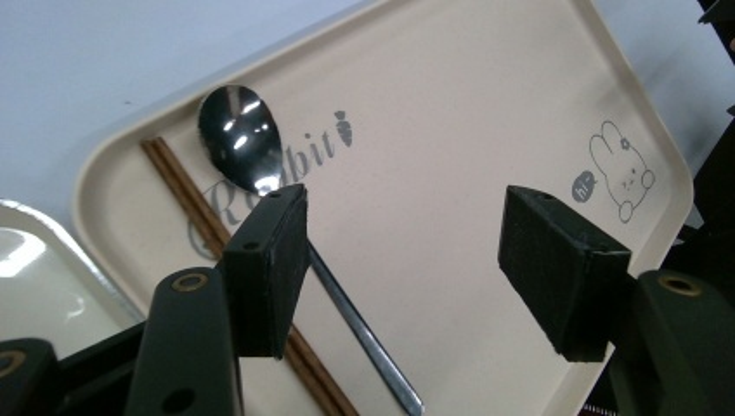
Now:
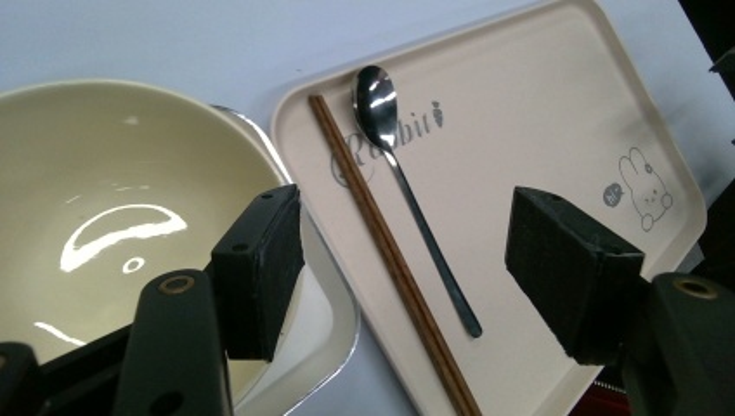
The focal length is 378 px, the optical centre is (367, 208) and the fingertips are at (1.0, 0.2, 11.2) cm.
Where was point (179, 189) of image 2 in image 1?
out of view
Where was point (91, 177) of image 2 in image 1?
out of view
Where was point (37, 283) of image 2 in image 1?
out of view
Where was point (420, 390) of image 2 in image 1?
out of view
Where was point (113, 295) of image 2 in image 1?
out of view
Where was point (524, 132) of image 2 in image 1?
[468, 129]
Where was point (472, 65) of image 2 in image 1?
[389, 50]
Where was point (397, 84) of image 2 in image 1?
[276, 99]
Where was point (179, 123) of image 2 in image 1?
out of view
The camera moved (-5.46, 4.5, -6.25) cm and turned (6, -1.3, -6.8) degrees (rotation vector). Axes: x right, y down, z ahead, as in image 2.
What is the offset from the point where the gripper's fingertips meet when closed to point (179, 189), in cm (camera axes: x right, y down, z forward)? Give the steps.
Same point in image 1: out of view, so can't triangulate
Depth ≈ 17.3 cm
Right of the camera = (x - centre x) · depth / focal length = (179 - 367) · 17.3 / 378 = -8.6 cm
Down from the camera = (y - centre y) · depth / focal length = (189 - 208) · 17.3 / 378 = -0.9 cm
From the fingertips = (right, down, depth) - fingertips = (-8.6, -0.9, 17.3) - (1.0, 0.2, 11.2) = (-9.6, -1.1, 6.1) cm
Would closing now pinch that exact spot? no
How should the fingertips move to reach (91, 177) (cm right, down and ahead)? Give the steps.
Same point in image 1: out of view, so can't triangulate
Depth ≈ 15.7 cm
Right of the camera = (x - centre x) · depth / focal length = (91 - 367) · 15.7 / 378 = -11.5 cm
Down from the camera = (y - centre y) · depth / focal length = (177 - 208) · 15.7 / 378 = -1.3 cm
From the fingertips = (right, down, depth) - fingertips = (-11.5, -1.3, 15.7) - (1.0, 0.2, 11.2) = (-12.5, -1.5, 4.5) cm
Would closing now pinch that exact spot? no
